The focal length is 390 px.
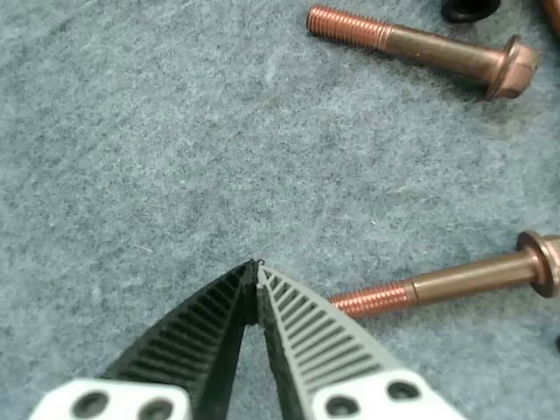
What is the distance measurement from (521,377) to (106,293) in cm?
14.1

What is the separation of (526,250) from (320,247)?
0.202 ft

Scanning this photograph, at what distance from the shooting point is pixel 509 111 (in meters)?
0.13

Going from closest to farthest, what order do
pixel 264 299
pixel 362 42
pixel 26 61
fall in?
pixel 264 299, pixel 362 42, pixel 26 61

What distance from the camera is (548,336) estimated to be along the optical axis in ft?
0.40

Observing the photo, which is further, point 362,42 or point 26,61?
point 26,61

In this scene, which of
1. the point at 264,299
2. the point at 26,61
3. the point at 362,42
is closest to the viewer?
the point at 264,299

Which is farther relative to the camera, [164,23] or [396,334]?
[164,23]

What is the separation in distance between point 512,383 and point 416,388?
6.9cm

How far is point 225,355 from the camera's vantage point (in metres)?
0.09

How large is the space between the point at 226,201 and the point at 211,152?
0.75 inches

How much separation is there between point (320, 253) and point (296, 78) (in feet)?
0.21

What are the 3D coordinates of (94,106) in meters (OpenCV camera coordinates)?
(-0.072, -0.040, 0.154)

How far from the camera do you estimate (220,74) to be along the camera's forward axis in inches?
5.79

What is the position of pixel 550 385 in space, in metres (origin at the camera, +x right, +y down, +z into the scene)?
(0.083, 0.054, 0.120)

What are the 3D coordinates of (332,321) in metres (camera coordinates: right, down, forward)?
(0.013, 0.027, 0.096)

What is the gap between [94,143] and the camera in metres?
0.15

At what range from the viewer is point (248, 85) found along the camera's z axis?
0.14 m

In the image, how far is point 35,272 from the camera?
15.0 centimetres

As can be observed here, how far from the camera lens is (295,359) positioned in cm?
8.5

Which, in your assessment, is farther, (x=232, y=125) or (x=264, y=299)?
(x=232, y=125)

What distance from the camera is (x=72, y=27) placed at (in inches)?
6.26

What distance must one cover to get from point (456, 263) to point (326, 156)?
55 mm
